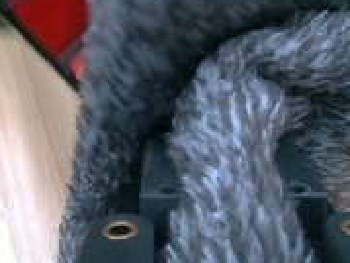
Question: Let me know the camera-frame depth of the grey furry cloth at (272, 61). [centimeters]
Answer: Approx. 8.4 cm.

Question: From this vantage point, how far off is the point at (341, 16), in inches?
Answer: Approx. 3.4 in.

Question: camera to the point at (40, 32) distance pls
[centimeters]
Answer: Approx. 12.0 cm.

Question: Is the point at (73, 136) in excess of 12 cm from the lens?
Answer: Yes.

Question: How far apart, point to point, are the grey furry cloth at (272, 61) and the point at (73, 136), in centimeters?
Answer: Approx. 13.8 cm.

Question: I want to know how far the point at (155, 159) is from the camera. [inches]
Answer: Approx. 3.4 in.

